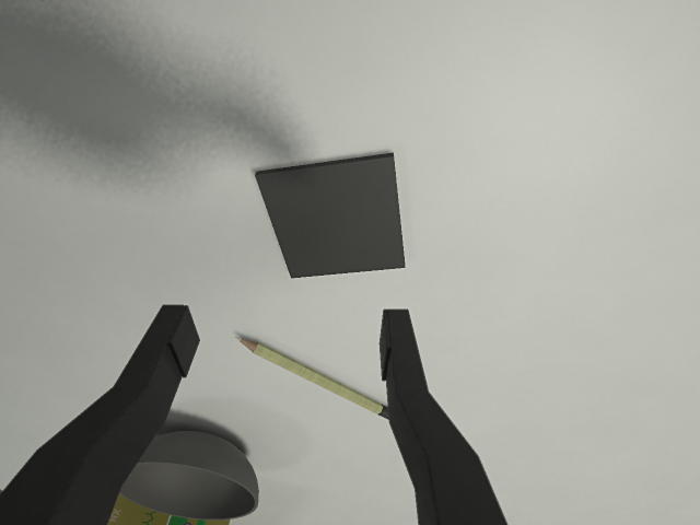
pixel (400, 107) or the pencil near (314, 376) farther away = The pencil near (314, 376).
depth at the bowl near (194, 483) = 39.1cm.
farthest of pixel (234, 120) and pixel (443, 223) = Pixel (443, 223).
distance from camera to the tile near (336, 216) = 19.3cm.
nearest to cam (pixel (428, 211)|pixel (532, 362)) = Pixel (428, 211).
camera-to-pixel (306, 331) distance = 25.8cm.
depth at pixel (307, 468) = 39.4cm.
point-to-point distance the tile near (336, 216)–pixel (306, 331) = 9.7cm.
